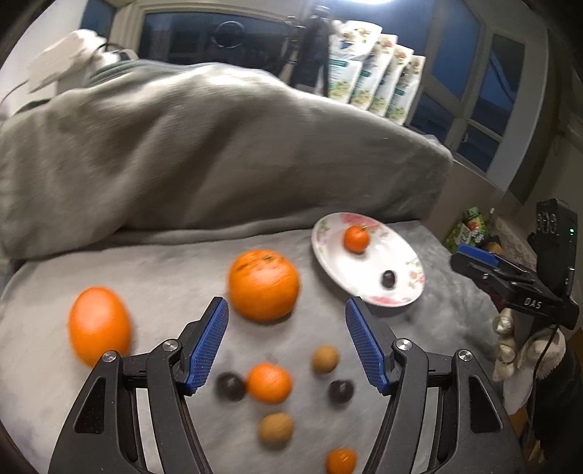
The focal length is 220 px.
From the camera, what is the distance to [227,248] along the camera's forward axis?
279 mm

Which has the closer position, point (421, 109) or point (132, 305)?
point (132, 305)

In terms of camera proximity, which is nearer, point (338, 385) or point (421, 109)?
point (338, 385)

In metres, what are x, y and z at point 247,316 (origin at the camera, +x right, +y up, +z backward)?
(-0.040, -0.073, -0.211)

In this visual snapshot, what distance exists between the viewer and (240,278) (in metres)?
0.195

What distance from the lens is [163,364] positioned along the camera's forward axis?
6.2cm

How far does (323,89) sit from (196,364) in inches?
14.66

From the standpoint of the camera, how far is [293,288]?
7.99 inches

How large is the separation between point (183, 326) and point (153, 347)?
0.124ft

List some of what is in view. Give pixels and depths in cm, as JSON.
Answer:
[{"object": "small mandarin", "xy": [269, 383], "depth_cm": 14.5}]

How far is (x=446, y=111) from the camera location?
4.002ft

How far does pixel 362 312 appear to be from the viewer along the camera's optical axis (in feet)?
0.328

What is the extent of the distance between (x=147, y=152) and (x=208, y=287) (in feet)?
0.508

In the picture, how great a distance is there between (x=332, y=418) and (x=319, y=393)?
2.8 cm

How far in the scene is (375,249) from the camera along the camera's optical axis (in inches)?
13.41

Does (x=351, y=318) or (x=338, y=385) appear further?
(x=338, y=385)

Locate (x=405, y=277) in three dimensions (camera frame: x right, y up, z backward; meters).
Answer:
(0.173, -0.052, -0.293)

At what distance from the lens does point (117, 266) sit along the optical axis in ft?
0.678
